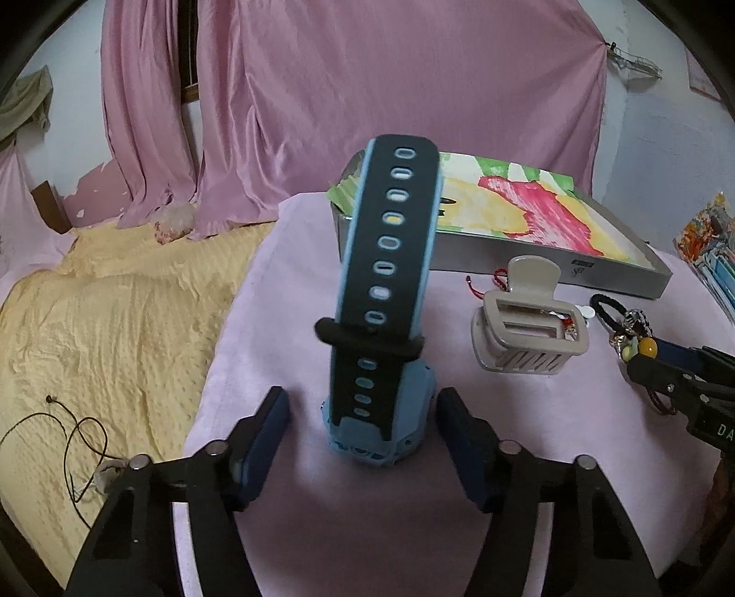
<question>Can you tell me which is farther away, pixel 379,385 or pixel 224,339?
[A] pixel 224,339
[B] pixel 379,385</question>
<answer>[A]</answer>
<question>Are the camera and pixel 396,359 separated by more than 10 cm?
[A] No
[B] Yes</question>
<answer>[A]</answer>
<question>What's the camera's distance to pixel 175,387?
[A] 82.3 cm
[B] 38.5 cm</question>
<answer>[B]</answer>
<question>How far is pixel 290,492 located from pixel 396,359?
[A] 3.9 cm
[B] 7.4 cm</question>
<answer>[B]</answer>
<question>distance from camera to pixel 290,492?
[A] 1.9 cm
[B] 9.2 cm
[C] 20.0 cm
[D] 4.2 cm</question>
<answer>[B]</answer>
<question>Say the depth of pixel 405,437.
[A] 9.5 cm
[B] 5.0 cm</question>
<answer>[A]</answer>
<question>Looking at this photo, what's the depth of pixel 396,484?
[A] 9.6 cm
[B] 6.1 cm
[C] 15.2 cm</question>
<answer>[A]</answer>
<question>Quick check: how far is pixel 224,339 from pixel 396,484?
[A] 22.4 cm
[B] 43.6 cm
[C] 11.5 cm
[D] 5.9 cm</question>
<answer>[C]</answer>
